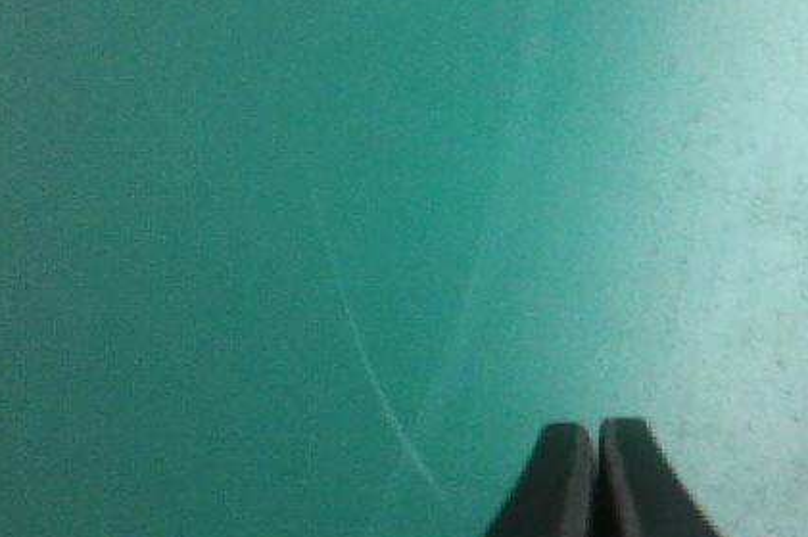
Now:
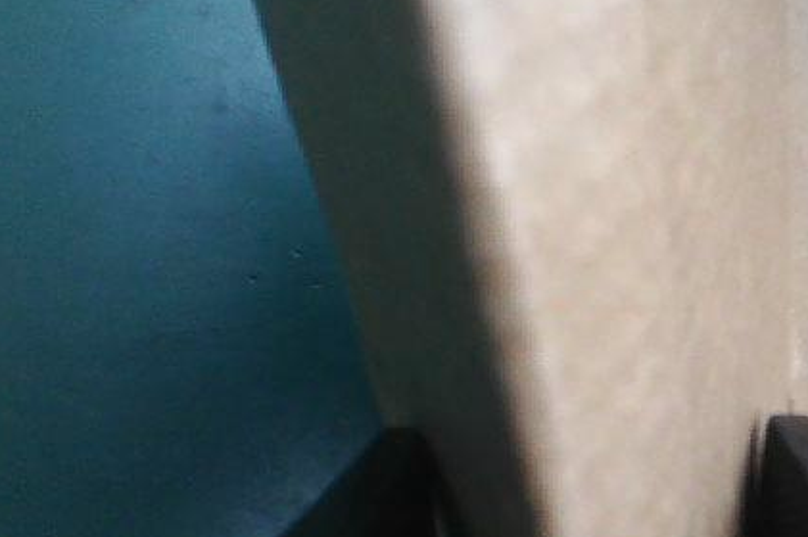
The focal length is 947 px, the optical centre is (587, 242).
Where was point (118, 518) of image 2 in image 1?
out of view
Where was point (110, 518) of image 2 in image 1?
out of view
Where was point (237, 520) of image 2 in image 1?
out of view
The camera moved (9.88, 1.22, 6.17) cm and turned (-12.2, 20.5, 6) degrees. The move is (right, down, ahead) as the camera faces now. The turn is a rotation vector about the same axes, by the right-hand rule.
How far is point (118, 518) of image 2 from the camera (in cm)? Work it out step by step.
Same point in image 1: out of view, so can't triangulate
Depth by eye ≈ 25.1 cm
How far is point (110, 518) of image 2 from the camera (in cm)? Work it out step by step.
Same point in image 1: out of view, so can't triangulate
Depth by eye ≈ 25.1 cm
